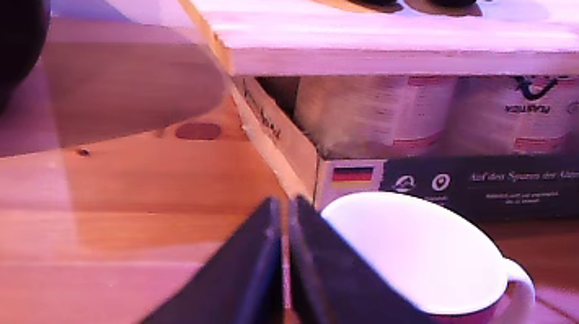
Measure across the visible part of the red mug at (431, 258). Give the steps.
Actual size ≈ 8.3 cm
Endpoints: (340, 197), (497, 302)
Size in pixels = √((497 - 340)² + (302 - 197)²) = 189 px
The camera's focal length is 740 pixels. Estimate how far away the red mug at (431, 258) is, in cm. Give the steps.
Depth = focal length · actual size / size in pixels = 740 · 8.3 / 189 = 32.5 cm
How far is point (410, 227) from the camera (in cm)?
34.7
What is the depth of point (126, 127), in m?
0.564
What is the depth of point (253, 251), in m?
0.107
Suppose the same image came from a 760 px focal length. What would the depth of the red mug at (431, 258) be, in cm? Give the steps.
Depth = focal length · actual size / size in pixels = 760 · 8.3 / 189 = 33.4 cm
